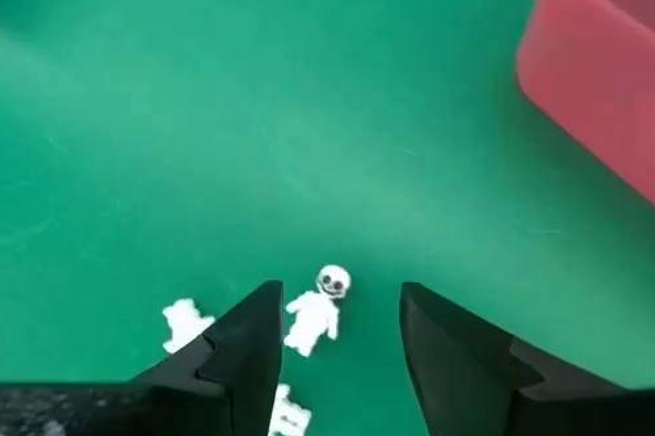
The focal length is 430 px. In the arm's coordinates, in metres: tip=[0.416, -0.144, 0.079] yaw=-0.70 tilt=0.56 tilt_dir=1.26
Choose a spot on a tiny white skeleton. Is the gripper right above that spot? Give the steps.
Tiny white skeleton: at (315, 310)
Where the gripper would land: (363, 297)
Error right in the image ≈ -0.018 m
Error up in the image ≈ -0.005 m
Image right, in the arm's axes = (cos(yaw), sin(yaw)) = (cos(-0.70), sin(-0.70)) = (0.765, -0.644)
Image up, in the arm's axes = (-sin(yaw), cos(yaw)) = (0.644, 0.765)
Move = error right × image right + error up × image up = -0.018 × (0.765, -0.644) + (-0.005) × (0.644, 0.765) = (-0.017, 0.008) m
Goal = tip + move = (0.416, -0.144) + (-0.017, 0.008) = (0.399, -0.136) m
Length of the move = √((-0.017)² + 0.008²) = 0.019 m
Lined up (within 0.02 m)? 0.019 < 0.02, so yes
